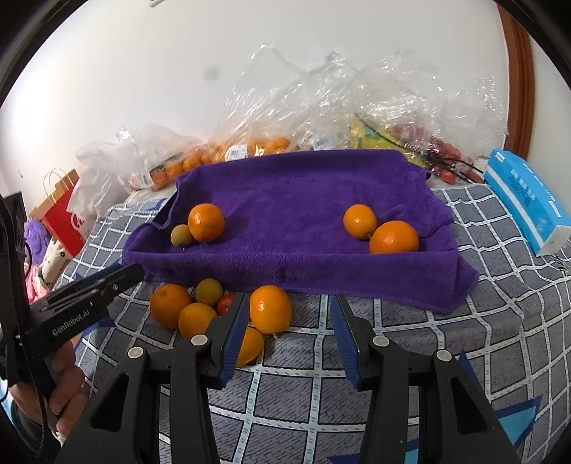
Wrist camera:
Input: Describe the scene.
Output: A table with a patterned cloth holds a purple container with a few round fruits in it and more fruits in front of it. Clear plastic bags of fruit sit behind the container, and a blue and white box is on the right. Black gripper fingers reach in from the bottom, and a hand holds a black device at the left.
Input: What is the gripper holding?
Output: The gripper does not appear to be holding anything; its black fingers are open.
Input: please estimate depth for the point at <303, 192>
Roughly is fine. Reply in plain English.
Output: I'd say 28 cm.
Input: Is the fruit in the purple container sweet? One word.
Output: Unknown
